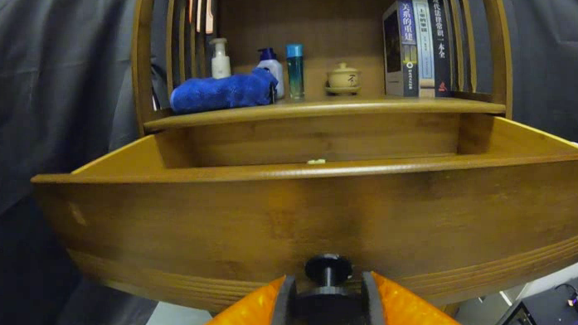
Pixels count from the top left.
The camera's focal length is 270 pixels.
Prompt: From the camera, how far is the point at x=532, y=173? Reply in plain English.
Response: The camera is 10.9 cm from the point at x=532, y=173.

Prompt: Can you measure the point at x=315, y=239 to the point at x=439, y=283? Reply in plain English.
Response: The distance is about 9.2 cm.

Prompt: Would you say the point at x=483, y=215 or the point at x=247, y=61 is farther from the camera? Reply in plain English.
Response: The point at x=247, y=61, it's more distant.

